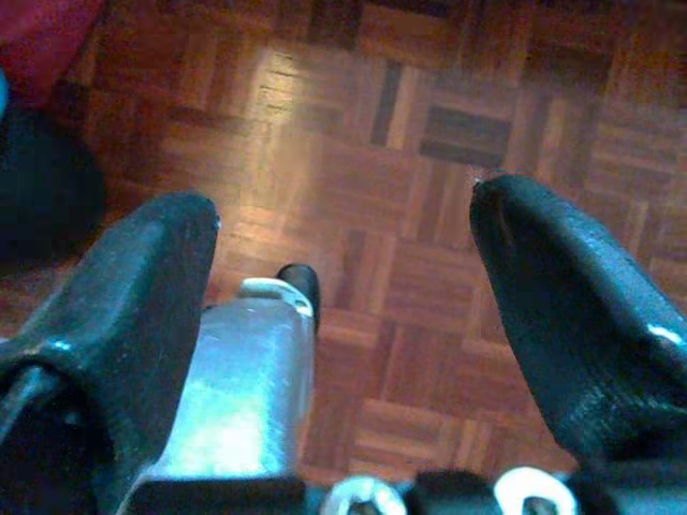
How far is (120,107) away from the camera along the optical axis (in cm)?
63.5

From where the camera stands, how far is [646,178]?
25.59 inches

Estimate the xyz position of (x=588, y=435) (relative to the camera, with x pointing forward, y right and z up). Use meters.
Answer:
(0.064, 0.036, -0.026)

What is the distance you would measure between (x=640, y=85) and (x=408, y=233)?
1.322 ft

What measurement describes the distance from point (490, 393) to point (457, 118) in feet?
1.369

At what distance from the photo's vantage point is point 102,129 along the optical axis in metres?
0.639

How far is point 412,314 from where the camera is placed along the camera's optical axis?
2.144ft

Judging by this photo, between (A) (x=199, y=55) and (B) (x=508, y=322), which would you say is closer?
(B) (x=508, y=322)

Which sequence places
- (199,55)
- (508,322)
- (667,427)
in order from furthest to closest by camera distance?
1. (199,55)
2. (508,322)
3. (667,427)

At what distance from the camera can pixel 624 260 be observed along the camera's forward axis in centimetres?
6.4

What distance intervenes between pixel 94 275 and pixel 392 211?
0.597m

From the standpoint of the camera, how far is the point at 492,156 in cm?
64.7

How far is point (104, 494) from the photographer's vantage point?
6.2 cm

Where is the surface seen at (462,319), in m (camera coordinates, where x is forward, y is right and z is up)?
(0.651, 0.178, -0.094)

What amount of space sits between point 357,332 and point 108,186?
0.436 m

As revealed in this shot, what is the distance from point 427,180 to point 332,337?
27.6 centimetres

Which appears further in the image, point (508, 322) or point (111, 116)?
point (111, 116)

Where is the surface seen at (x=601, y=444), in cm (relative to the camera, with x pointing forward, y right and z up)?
(6.2, 3.7, -2.7)

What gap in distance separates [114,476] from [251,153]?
0.615m

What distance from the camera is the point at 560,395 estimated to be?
69 mm

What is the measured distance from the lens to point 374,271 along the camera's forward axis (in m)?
0.651

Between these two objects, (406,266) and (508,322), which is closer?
(508,322)

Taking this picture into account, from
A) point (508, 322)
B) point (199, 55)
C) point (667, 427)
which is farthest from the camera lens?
point (199, 55)
